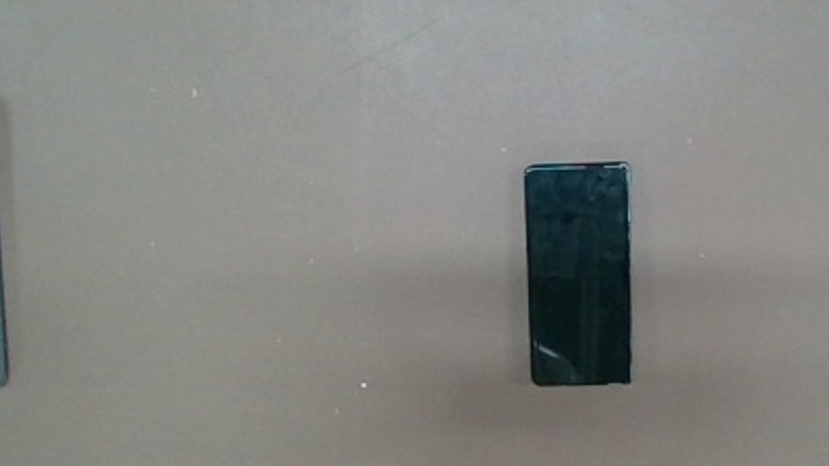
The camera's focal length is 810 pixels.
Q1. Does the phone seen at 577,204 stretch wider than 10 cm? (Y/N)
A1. N

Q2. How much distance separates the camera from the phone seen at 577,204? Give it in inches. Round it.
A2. Around 22 in.

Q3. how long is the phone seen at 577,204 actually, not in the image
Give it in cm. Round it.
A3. 16 cm or so.

